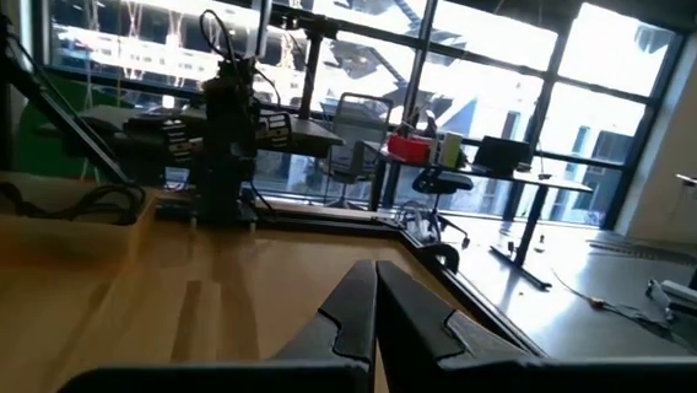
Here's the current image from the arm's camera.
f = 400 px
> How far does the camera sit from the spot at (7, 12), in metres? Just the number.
0.588
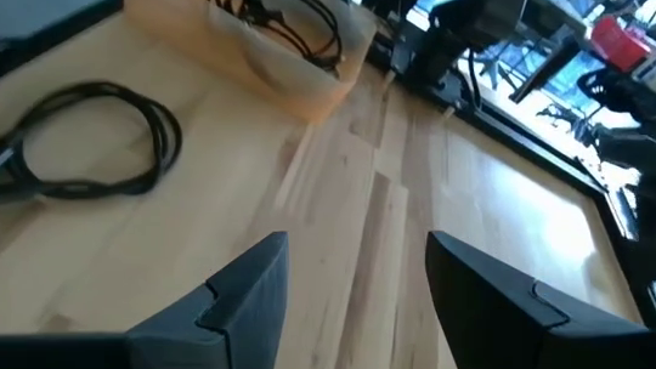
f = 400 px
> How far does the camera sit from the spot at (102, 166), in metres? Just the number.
0.290
